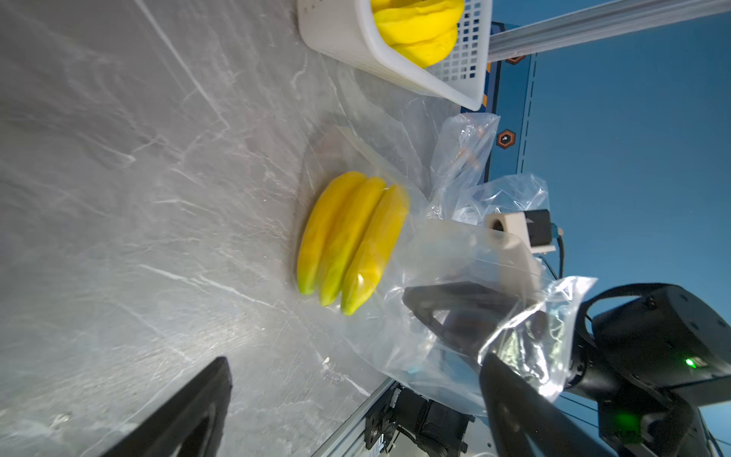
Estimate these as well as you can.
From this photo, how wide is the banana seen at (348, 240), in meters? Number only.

0.029

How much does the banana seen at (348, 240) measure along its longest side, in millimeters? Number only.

131

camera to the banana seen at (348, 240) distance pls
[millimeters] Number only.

253

